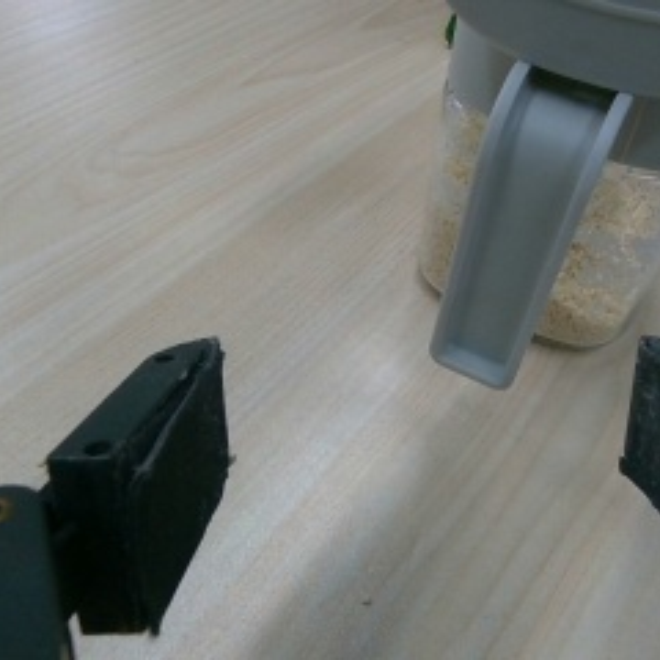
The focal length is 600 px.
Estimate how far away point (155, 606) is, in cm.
7.0
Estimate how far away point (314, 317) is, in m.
0.18
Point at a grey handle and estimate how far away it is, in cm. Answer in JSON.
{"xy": [554, 125], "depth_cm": 11.0}
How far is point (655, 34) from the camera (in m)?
0.10
